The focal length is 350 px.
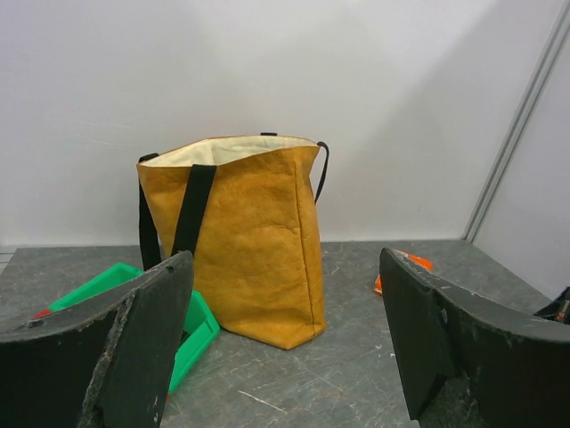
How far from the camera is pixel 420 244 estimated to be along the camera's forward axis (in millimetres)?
949

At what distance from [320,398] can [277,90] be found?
1.815 feet

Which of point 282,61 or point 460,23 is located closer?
point 282,61

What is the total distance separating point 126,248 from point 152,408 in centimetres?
66.4

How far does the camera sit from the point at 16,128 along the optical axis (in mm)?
593

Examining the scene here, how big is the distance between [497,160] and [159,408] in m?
1.076

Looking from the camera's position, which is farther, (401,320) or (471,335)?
(401,320)

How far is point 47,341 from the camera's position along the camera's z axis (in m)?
0.060

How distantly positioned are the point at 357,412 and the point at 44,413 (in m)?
0.475

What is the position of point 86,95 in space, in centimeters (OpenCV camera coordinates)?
(-35.6, -20.8, 60.4)

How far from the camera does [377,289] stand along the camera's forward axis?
70.5 centimetres

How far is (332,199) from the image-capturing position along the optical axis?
85.7cm

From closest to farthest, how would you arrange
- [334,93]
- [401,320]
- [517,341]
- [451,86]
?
1. [517,341]
2. [401,320]
3. [334,93]
4. [451,86]

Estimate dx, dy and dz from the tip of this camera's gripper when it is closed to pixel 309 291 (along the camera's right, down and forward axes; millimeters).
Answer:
(31, 97, 385)

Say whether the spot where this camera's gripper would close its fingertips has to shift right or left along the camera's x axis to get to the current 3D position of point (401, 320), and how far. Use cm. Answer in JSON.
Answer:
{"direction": "right", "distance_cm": 4.1}

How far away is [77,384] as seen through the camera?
6.8cm

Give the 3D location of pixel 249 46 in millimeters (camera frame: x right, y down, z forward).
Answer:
(-76, -315, 650)

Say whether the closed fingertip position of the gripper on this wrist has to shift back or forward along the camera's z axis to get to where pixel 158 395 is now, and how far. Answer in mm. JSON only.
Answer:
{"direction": "back", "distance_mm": 39}

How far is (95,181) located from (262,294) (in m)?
0.408

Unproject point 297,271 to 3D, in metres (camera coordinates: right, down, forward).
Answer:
(0.011, 0.084, 0.521)

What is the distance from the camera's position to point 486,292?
2.584ft

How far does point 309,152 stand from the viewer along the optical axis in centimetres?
50.7

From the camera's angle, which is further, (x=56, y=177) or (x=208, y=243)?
(x=56, y=177)

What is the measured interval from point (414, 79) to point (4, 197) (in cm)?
86.3

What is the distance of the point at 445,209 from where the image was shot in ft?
3.262

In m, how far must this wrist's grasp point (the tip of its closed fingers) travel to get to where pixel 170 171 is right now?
0.375

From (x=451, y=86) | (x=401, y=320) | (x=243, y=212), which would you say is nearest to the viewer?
(x=401, y=320)
